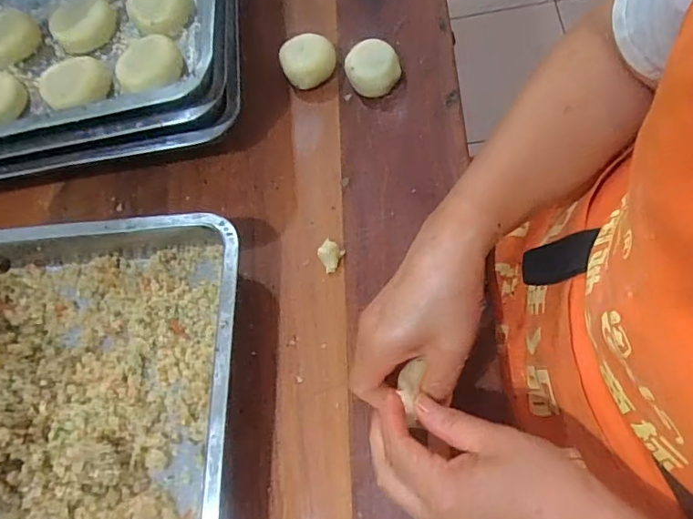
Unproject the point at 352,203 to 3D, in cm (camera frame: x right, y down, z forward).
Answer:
(0.6, -5.2, 47.9)

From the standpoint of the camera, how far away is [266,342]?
0.442m

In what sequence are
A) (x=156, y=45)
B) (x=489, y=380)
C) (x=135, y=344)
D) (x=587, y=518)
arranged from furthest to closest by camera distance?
1. (x=156, y=45)
2. (x=135, y=344)
3. (x=489, y=380)
4. (x=587, y=518)

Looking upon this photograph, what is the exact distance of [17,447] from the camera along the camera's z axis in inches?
15.95

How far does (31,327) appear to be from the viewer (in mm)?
474

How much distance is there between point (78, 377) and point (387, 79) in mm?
381

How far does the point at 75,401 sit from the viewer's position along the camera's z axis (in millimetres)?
434

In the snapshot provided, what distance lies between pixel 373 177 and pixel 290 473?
0.874ft

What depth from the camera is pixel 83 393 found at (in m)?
0.437

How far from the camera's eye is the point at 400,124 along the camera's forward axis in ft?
1.633

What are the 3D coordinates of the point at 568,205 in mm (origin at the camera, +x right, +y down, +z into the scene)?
(183, -45, 408)

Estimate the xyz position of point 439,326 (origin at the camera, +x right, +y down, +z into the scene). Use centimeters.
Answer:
(5.8, 4.2, 31.8)

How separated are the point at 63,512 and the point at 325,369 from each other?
0.220 meters

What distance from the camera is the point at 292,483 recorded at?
1.297 feet

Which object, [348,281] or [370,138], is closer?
[348,281]

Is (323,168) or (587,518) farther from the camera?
(323,168)

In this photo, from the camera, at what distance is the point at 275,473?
399 mm

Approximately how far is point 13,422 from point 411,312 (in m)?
0.321

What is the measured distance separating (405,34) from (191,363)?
400 millimetres

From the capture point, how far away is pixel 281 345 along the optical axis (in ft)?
1.441

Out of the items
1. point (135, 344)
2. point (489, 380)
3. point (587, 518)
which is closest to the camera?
point (587, 518)

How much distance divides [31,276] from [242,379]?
0.758 feet

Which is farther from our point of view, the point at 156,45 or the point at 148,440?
the point at 156,45
